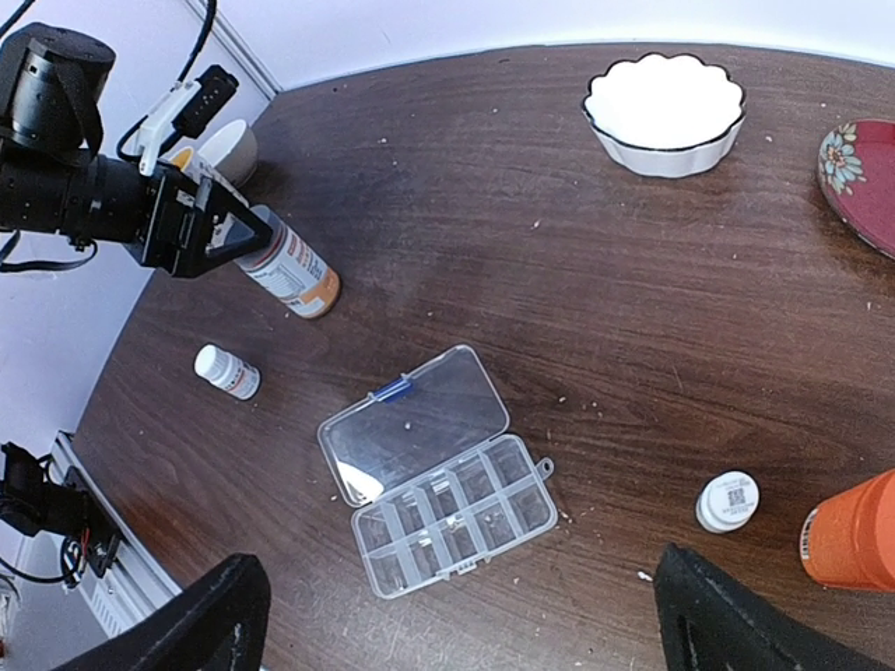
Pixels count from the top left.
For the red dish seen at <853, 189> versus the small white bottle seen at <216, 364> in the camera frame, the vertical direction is up.
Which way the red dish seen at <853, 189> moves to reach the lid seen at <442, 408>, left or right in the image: left.
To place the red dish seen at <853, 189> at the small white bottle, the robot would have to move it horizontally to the left in the image.
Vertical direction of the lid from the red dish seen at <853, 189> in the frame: down
